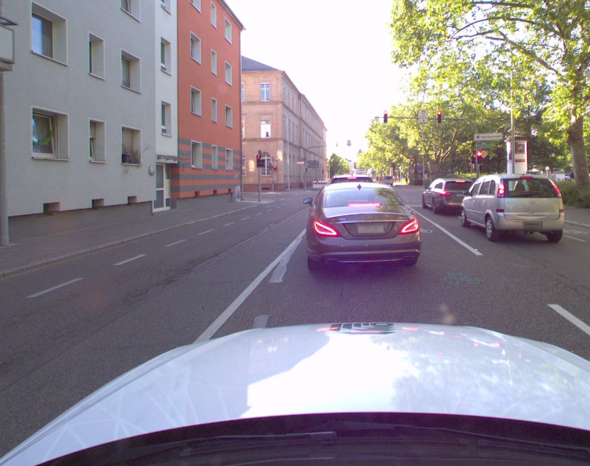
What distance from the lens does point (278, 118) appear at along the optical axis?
44.1m

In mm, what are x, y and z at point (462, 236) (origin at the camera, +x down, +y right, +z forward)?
(98, 4267, 9502)

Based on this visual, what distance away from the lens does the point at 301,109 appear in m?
55.7

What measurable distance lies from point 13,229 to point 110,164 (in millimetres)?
3874

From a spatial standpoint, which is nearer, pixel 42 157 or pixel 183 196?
pixel 42 157

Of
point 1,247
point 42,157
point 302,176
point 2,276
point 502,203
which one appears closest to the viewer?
point 2,276

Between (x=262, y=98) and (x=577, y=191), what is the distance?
3604cm

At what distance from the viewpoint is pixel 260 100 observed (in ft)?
145

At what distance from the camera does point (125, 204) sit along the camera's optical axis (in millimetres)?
15320

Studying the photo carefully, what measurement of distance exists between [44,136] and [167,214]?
621cm

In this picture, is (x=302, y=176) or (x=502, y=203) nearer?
(x=502, y=203)

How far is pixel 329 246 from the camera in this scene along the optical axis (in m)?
5.78

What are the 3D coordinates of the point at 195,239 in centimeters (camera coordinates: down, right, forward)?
(10, -255, 1110)

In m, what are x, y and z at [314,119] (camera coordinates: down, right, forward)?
(-20.70, 3.76, 70.94)

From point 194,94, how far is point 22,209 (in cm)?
1218

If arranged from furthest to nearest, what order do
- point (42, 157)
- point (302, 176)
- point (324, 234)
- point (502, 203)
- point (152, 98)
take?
point (302, 176), point (152, 98), point (42, 157), point (502, 203), point (324, 234)

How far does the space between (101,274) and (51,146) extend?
22.6 feet

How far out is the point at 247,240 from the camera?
34.1 feet

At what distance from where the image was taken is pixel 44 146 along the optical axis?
12303 mm

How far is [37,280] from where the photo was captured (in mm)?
7462

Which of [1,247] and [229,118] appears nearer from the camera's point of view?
[1,247]

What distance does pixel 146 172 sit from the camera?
16488mm

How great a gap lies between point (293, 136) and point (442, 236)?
45094mm
